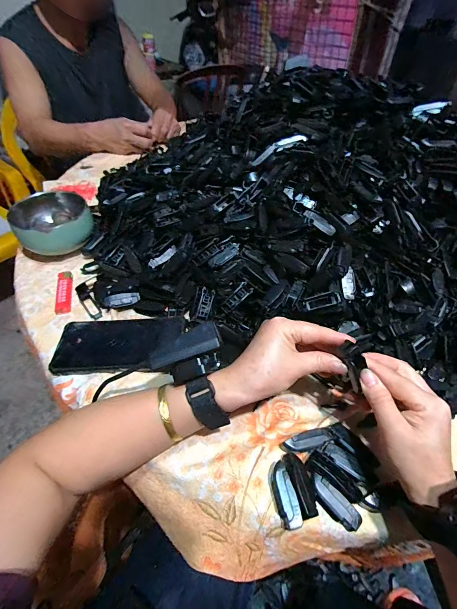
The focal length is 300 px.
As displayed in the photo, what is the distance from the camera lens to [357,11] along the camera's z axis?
75.89 inches

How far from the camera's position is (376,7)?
1945mm

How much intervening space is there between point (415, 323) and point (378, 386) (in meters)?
0.170

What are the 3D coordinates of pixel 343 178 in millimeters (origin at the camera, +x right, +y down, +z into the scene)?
(168, -184, 438)

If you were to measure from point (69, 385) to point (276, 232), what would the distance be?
0.329 m

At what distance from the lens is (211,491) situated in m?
0.296

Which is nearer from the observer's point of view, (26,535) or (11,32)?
(26,535)

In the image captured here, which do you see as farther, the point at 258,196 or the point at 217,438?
the point at 258,196

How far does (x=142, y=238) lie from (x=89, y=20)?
3.028 ft

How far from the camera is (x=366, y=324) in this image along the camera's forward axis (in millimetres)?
386

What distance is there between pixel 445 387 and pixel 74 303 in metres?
0.507

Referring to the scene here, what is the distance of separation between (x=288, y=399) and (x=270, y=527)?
0.127 meters

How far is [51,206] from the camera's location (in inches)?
20.52

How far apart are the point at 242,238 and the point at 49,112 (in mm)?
905

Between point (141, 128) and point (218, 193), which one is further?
point (141, 128)

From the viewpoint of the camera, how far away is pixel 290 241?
40.7 cm

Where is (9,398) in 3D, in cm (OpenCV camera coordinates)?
(-84.8, 36.3, 116.5)

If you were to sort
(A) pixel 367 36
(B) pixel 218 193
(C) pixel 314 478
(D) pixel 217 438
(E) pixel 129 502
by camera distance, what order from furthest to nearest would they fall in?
1. (A) pixel 367 36
2. (B) pixel 218 193
3. (E) pixel 129 502
4. (D) pixel 217 438
5. (C) pixel 314 478

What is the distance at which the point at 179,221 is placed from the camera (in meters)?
0.480

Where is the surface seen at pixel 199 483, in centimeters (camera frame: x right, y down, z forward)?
(-2.9, 17.9, 29.9)

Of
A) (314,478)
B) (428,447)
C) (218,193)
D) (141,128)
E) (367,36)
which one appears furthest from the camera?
(367,36)

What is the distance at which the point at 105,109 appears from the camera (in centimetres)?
104.8

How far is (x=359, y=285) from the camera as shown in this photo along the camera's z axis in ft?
1.268
